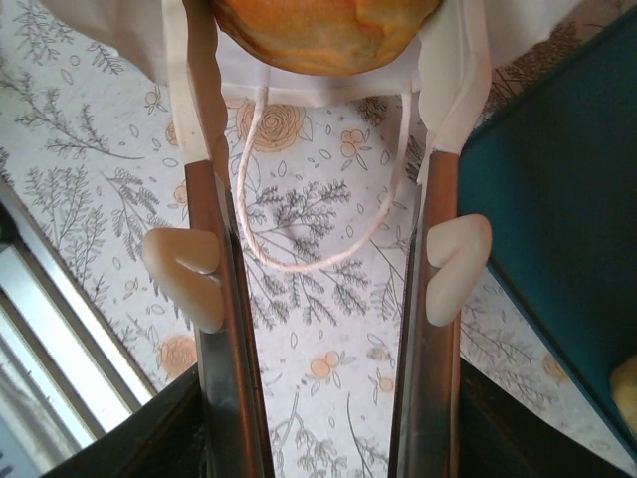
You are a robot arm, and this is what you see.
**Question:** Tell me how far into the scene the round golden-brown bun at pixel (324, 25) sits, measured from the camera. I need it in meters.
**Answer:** approximately 0.101 metres

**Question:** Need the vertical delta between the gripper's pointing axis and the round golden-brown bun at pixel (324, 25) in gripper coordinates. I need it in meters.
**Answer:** 0.077 metres up

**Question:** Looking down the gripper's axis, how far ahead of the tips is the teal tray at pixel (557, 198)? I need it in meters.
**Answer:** approximately 0.144 metres

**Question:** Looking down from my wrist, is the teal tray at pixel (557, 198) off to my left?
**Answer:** no

